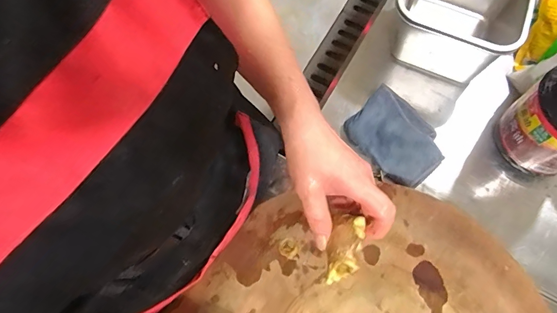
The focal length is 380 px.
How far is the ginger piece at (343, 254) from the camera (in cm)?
34.0
